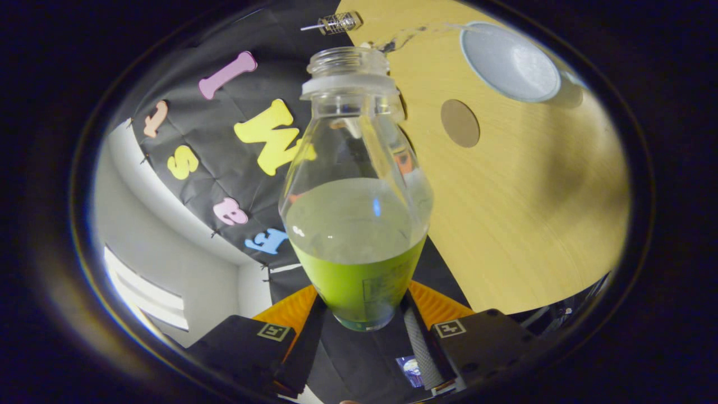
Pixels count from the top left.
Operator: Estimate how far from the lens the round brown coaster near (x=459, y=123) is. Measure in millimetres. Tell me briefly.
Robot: In this image, the depth of the round brown coaster near (x=459, y=123) is roughly 264 millimetres.
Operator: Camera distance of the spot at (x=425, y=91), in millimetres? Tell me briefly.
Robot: Measured from the camera, the spot at (x=425, y=91) is 308 millimetres away.
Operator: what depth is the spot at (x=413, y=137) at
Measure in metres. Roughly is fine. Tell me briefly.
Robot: The spot at (x=413, y=137) is at a depth of 0.55 metres.
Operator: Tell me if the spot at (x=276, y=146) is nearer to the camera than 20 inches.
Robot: no
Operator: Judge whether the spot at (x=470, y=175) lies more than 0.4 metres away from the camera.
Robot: no
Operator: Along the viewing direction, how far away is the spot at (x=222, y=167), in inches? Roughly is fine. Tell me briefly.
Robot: The distance from the camera to the spot at (x=222, y=167) is 27 inches.
